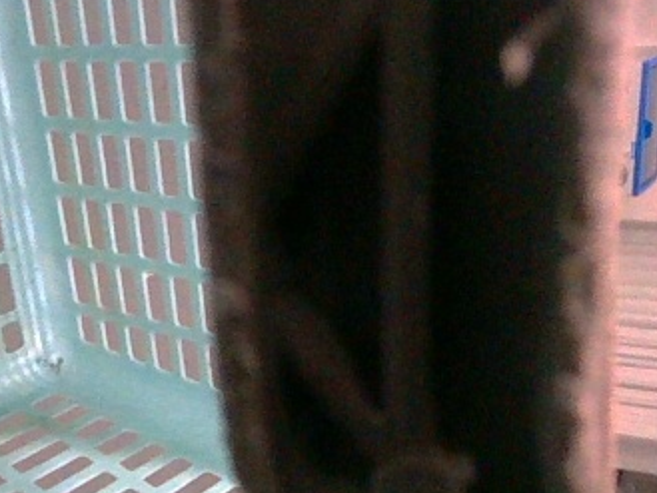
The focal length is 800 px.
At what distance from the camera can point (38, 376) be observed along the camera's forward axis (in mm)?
352

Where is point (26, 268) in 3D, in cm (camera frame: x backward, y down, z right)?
(-34.2, 1.0, -13.0)

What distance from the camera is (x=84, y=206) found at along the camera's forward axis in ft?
1.072

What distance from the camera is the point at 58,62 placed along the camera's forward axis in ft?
1.024

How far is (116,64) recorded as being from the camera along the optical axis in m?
0.299

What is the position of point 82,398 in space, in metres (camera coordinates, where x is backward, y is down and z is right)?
(-0.344, 0.067, -0.108)

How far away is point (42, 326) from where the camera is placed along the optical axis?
1.149 ft

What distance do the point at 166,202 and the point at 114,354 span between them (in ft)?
0.260

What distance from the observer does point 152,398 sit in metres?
0.331

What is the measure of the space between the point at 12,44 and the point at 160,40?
0.072 m

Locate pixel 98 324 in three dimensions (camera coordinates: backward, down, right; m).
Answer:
(-0.340, 0.034, -0.099)

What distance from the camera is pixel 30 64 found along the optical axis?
31.8cm

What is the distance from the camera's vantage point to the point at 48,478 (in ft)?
0.979

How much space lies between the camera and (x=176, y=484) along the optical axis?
0.973ft
